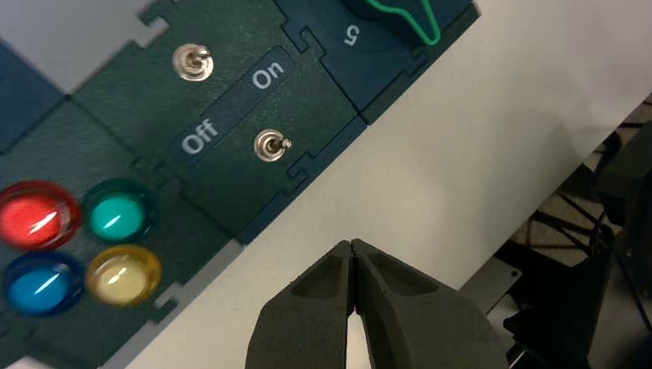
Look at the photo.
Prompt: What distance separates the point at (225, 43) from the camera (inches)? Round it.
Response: Approximately 7in.

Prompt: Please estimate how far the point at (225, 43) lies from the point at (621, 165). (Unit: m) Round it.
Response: 0.34m

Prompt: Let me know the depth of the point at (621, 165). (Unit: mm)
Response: Maybe 316mm.

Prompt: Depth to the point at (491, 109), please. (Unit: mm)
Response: Maybe 349mm.

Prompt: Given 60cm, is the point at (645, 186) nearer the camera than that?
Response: yep

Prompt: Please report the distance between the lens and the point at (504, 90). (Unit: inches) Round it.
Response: Roughly 14in.

